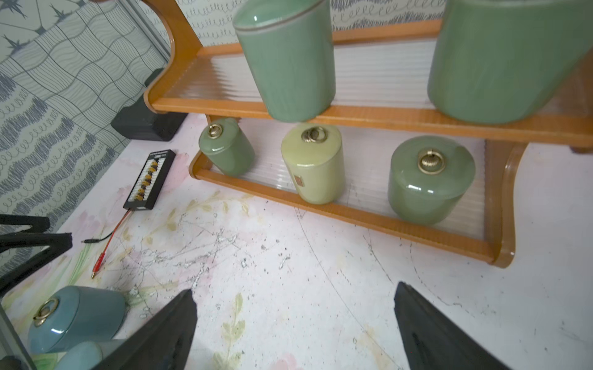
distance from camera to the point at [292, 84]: 18.0 cm.
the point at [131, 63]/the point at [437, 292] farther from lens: The point at [131, 63].
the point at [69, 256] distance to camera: 45.4 cm.
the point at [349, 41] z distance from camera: 25.8 cm.
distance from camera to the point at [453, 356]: 6.1 cm.
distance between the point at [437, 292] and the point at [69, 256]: 69.3 cm.
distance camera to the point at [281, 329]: 26.7 cm.
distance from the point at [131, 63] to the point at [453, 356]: 87.1 cm.
